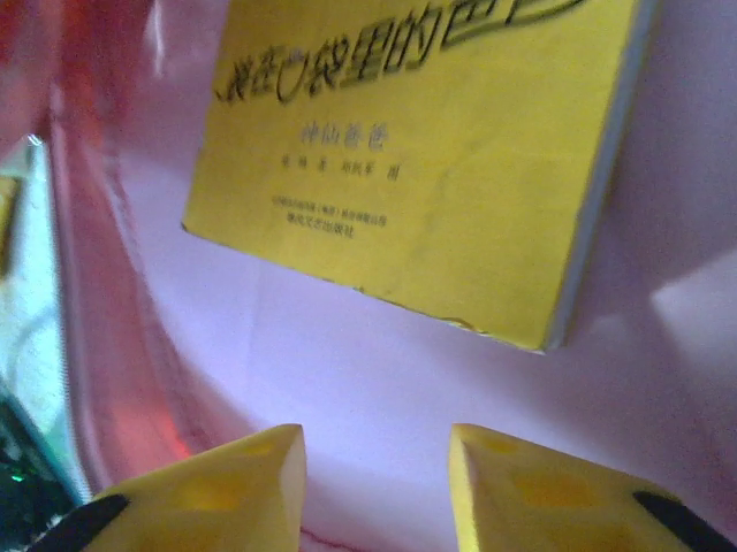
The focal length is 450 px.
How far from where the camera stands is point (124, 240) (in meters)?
0.216

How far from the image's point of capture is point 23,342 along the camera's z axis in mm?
383

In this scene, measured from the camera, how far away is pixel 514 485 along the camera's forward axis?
67 millimetres

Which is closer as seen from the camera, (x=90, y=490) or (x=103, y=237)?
(x=90, y=490)

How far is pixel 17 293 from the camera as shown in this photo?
38.7 cm

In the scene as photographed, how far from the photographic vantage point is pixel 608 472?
0.224ft

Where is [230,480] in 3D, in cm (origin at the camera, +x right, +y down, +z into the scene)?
(-2.2, 3.1, 7.0)

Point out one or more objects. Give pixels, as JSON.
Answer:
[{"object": "yellow book", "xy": [415, 161]}]

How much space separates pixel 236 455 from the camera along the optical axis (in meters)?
0.076

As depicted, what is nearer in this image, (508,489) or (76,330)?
(508,489)

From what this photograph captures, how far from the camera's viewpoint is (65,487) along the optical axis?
0.346 meters

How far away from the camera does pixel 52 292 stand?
0.346m

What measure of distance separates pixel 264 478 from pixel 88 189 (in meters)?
0.203

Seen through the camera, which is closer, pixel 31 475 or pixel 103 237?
pixel 103 237

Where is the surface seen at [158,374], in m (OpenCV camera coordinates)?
(-0.096, 0.042, 0.203)

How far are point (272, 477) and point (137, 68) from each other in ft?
0.683

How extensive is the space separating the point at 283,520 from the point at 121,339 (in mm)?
159

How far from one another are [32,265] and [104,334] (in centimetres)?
23.6
